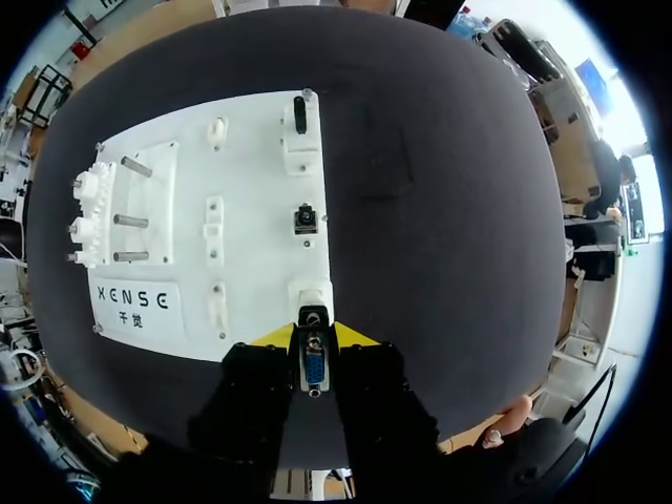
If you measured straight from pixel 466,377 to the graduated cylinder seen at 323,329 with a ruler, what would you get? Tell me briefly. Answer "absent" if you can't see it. absent
